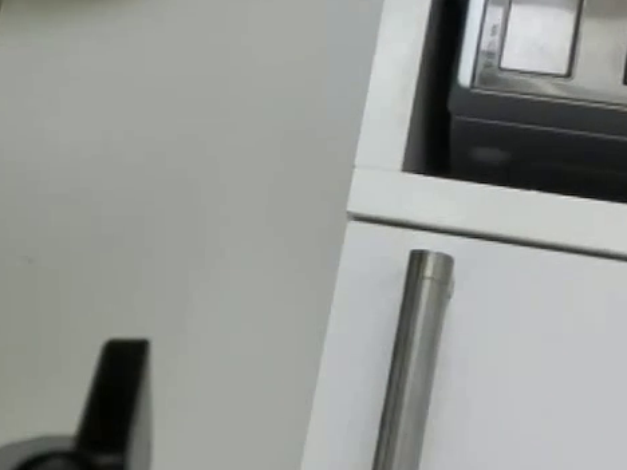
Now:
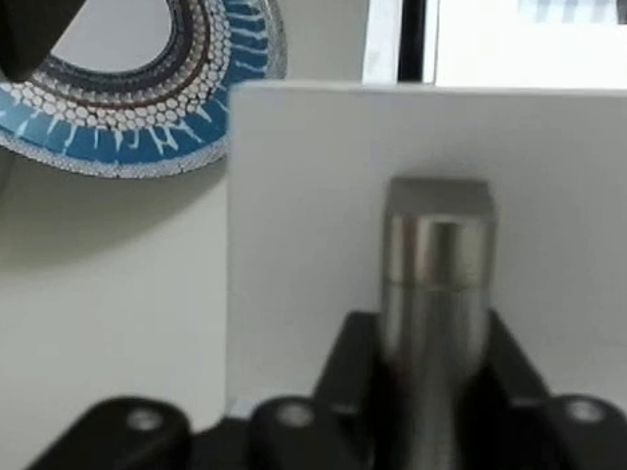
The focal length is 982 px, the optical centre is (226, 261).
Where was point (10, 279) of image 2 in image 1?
[40, 19]
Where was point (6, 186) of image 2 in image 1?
out of view
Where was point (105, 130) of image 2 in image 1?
out of view
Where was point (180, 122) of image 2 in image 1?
out of view
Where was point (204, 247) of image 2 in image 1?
out of view
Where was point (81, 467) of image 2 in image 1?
on the gripper
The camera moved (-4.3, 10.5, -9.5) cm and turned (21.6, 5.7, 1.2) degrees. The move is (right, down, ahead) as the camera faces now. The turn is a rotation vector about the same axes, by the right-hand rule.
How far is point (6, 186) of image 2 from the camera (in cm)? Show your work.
Match in image 1: out of view, so can't triangulate
Depth: about 99.4 cm
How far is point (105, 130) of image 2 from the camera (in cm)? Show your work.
Match in image 1: out of view, so can't triangulate
Depth: about 93.7 cm
